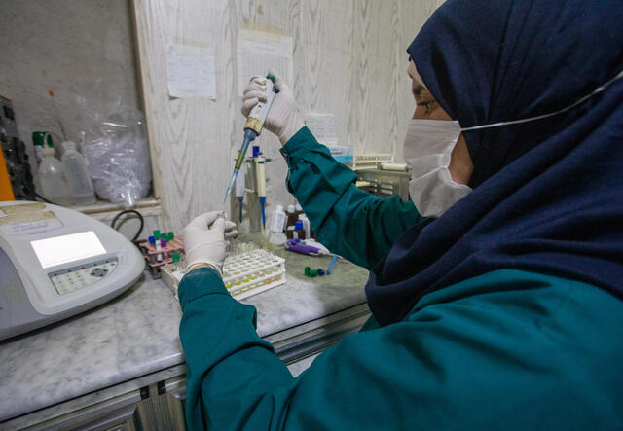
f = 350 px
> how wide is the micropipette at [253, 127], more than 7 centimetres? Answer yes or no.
No.
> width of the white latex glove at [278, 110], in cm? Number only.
11.2
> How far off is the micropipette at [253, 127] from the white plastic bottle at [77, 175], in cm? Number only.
44.8
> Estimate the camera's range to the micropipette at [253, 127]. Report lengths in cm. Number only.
69.9
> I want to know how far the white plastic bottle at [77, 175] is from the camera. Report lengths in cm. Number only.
81.4
